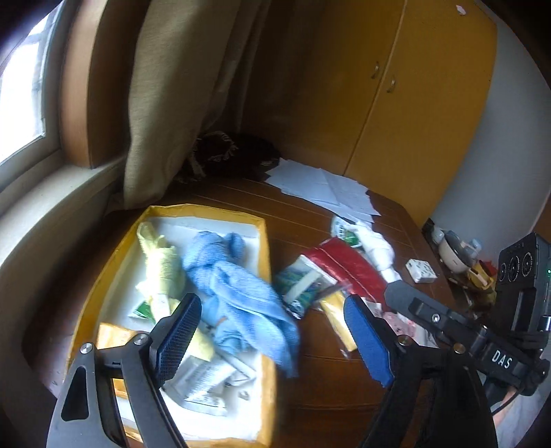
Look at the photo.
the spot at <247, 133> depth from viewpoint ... 65.2 cm
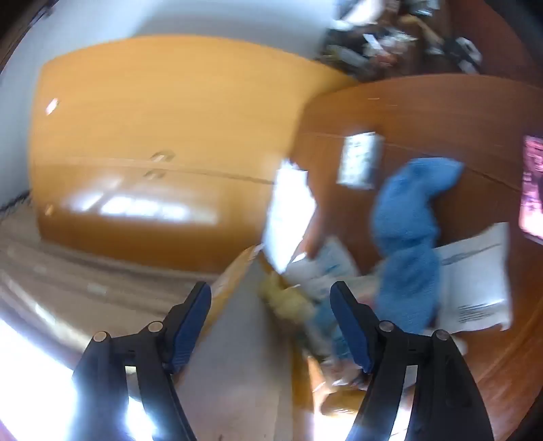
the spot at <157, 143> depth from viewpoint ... 53.7 cm
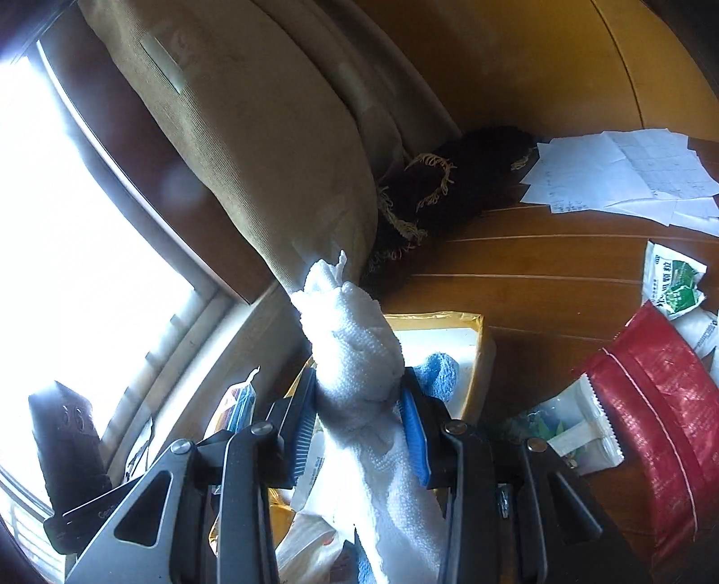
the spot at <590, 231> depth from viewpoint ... 20.9 cm
